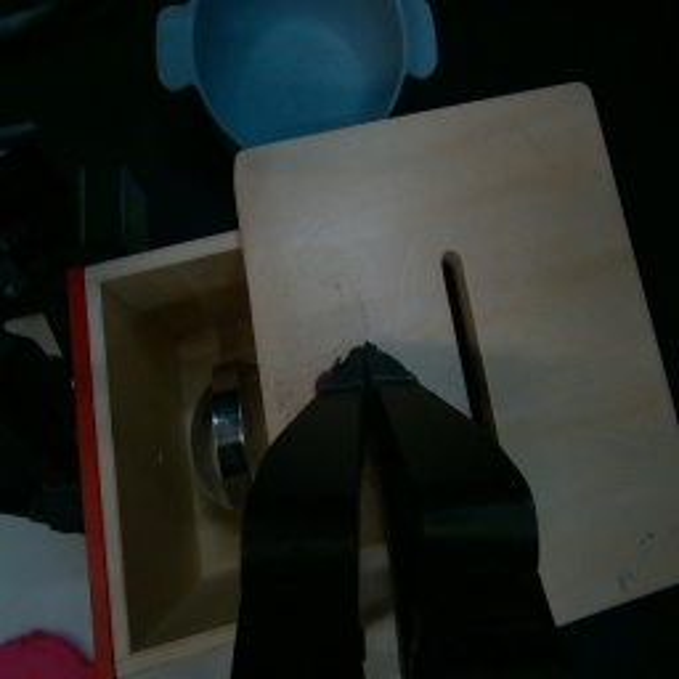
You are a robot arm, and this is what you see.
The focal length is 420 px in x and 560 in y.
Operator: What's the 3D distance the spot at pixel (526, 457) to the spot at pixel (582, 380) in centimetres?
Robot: About 2.6 centimeters
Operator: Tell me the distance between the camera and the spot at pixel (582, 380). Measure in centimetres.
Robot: About 13.0 centimeters
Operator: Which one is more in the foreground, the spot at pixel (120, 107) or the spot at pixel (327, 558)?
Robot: The spot at pixel (327, 558)
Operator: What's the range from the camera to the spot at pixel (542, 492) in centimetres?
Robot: About 12.4 centimeters
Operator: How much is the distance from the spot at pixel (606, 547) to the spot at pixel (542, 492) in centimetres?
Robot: About 2.3 centimeters
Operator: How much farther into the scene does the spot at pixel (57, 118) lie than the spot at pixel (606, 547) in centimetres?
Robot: About 11.4 centimeters
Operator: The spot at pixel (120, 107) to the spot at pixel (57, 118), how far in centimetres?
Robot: About 3.6 centimeters
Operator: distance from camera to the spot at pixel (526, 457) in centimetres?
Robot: About 12.5 centimeters
